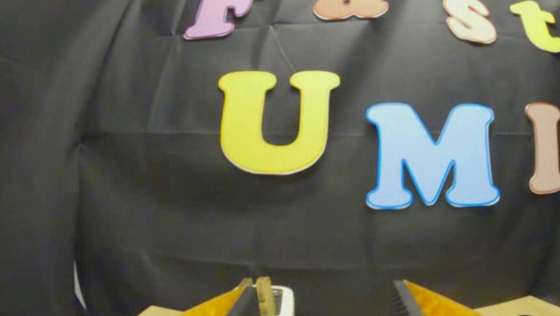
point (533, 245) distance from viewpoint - 63.8 centimetres.
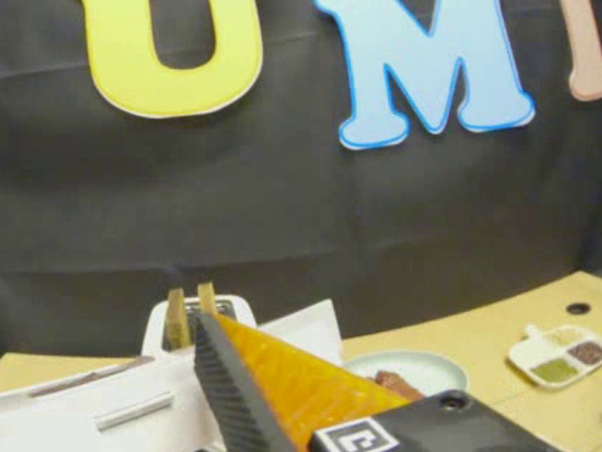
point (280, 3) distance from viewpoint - 68.4 centimetres.
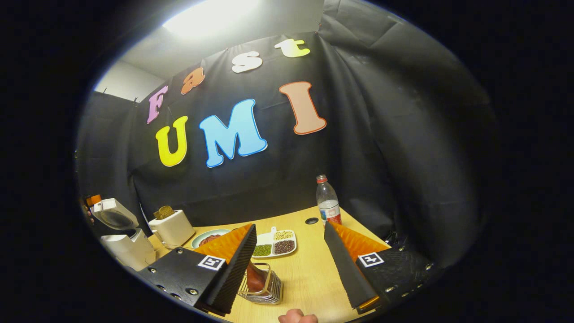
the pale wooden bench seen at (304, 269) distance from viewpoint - 26.8 centimetres.
